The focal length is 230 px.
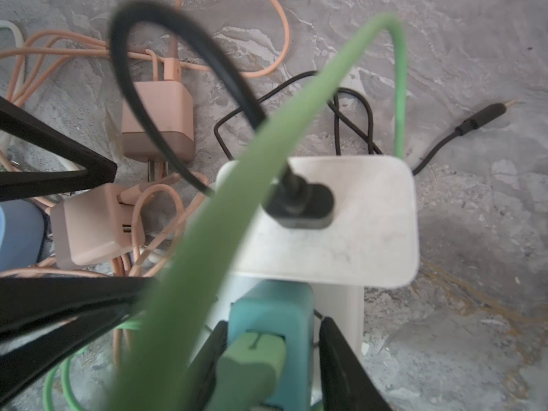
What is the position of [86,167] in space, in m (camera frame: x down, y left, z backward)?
(-0.021, 0.112, -0.134)

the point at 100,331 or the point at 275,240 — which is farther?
the point at 100,331

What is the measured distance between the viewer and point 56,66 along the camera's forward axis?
211 millimetres

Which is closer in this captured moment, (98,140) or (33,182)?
(33,182)

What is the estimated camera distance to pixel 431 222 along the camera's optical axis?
134 millimetres

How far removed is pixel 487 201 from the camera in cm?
13.1

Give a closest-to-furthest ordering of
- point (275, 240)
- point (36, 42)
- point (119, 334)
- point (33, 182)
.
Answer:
point (275, 240) → point (33, 182) → point (119, 334) → point (36, 42)

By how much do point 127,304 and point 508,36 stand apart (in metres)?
0.245

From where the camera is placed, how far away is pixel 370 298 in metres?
0.135

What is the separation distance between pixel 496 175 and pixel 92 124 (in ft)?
0.961

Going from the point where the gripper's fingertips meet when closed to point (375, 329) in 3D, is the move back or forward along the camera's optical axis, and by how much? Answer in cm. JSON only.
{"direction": "forward", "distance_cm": 3.7}

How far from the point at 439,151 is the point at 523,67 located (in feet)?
0.215

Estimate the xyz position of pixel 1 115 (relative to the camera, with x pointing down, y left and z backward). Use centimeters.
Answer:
(-3.8, 12.4, -10.1)

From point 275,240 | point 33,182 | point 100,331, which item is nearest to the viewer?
point 275,240

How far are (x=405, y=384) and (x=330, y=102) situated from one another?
0.527 feet

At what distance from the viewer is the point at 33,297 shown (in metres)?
0.062

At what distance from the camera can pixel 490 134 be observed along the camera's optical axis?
0.442 ft

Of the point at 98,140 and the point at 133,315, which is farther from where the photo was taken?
the point at 98,140

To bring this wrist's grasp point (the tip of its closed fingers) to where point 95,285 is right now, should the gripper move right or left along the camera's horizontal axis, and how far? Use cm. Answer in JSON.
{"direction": "left", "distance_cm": 5.8}

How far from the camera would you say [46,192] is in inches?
5.14

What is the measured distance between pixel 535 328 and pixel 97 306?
199 mm

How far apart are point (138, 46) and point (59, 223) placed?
151 millimetres

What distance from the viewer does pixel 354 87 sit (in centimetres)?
15.4

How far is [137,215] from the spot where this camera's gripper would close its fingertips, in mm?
105

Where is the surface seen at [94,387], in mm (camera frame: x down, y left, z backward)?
(120, 126, -160)

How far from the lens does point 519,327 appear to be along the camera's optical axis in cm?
12.1

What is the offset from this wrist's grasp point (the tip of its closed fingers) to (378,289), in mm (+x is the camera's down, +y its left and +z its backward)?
(-3, -65, -42)
